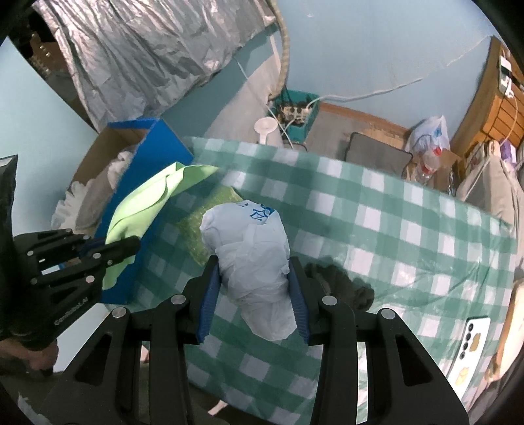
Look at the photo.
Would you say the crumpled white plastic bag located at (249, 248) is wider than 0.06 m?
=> No.
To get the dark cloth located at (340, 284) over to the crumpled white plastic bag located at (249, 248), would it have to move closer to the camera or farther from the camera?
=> Closer.
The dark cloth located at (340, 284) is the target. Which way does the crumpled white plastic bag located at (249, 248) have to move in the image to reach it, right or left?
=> Right.
